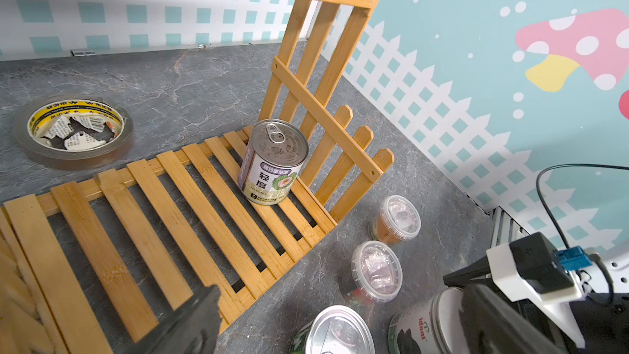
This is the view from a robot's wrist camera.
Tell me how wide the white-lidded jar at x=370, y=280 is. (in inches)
Approximately 2.7 in.
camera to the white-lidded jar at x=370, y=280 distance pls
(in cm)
Approximately 30.7 cm.
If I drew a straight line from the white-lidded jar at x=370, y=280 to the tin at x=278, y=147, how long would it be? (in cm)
Approximately 19.0 cm.
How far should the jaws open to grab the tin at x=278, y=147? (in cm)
Approximately 6.8 cm.
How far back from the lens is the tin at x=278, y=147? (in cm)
Approximately 31.2 cm.
